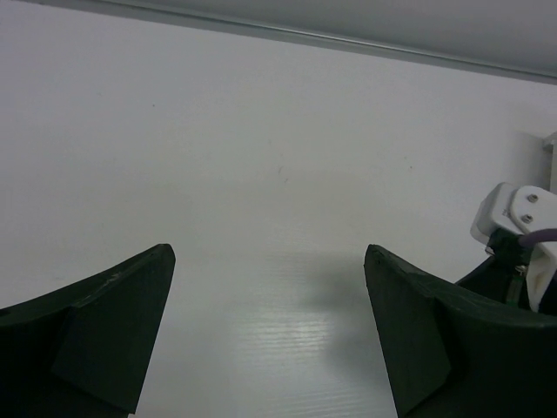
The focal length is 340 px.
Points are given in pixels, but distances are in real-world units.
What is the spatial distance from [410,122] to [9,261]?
504mm

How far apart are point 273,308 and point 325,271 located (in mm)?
71

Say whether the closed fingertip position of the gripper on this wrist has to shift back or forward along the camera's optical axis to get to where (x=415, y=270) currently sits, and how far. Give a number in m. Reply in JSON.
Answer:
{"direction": "back", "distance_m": 0.041}

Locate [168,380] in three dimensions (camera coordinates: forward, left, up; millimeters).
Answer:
(301, 100, -149)

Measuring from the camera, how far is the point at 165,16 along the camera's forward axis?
1.576ft

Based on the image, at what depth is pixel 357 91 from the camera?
19.28 inches

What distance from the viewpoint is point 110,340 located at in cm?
9.6

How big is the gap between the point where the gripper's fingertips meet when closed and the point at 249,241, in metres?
0.220

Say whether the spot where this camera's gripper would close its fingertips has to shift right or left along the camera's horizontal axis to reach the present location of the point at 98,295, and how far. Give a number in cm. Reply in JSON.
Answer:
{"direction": "left", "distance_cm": 4.2}

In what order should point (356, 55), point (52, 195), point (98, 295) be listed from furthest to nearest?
1. point (356, 55)
2. point (52, 195)
3. point (98, 295)

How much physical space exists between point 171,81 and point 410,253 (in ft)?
1.188

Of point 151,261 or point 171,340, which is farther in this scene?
point 171,340

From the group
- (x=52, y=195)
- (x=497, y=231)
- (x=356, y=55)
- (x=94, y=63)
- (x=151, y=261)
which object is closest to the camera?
(x=151, y=261)

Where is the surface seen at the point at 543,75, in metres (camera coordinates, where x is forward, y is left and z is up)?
(0.639, -0.499, 0.262)

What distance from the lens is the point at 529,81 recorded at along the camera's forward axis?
593mm

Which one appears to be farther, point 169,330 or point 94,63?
point 94,63

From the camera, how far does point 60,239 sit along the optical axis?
324mm

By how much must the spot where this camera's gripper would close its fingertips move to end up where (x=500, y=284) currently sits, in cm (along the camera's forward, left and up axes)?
(8.4, -15.8, -3.3)

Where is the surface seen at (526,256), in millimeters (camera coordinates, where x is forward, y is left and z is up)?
(205, -150, -26)

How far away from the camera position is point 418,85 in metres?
0.523

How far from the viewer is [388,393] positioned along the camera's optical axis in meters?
0.340

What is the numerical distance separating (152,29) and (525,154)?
1.881 ft

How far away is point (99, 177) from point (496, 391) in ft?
1.247

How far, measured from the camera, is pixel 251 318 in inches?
13.27

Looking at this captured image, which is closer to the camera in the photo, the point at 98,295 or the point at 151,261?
the point at 98,295

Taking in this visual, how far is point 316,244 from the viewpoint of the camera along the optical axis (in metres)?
0.383

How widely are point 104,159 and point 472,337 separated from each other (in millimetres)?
384
